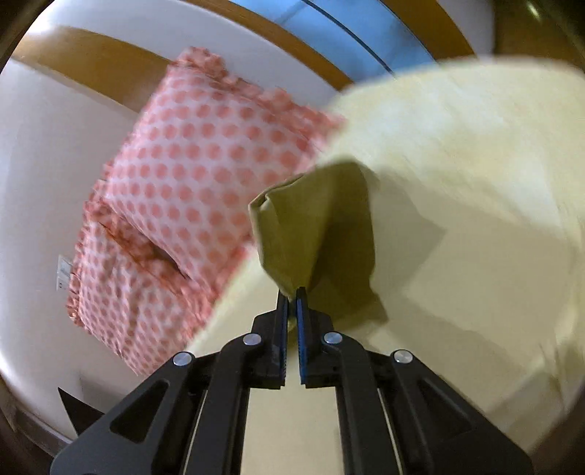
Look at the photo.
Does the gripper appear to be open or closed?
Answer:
Closed, or nearly so
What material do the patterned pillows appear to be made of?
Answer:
Fabric
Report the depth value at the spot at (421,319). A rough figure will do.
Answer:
0.11 m
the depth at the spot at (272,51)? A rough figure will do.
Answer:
0.43 m
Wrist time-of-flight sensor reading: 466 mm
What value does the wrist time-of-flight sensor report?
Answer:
466 mm
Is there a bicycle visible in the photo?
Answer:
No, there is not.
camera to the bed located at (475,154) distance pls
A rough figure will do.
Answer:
0.11 m
